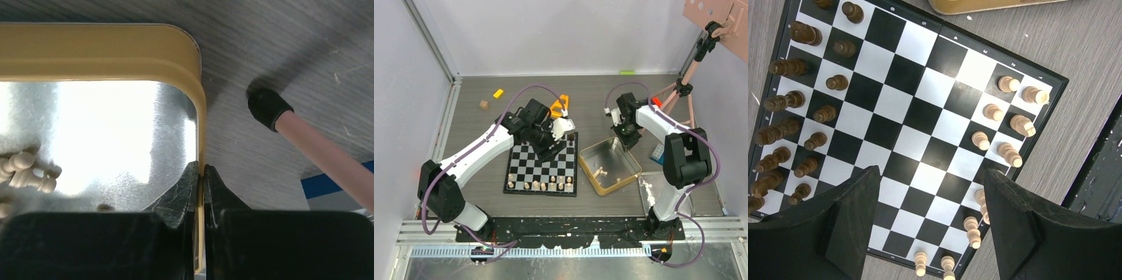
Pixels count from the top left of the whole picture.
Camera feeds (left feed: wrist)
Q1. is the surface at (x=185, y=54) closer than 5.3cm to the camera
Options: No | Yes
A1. No

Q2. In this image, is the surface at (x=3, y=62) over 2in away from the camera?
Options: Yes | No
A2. Yes

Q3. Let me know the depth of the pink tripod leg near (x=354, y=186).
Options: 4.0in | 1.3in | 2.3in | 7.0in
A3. 4.0in

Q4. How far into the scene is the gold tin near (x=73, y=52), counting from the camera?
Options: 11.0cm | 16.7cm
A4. 11.0cm

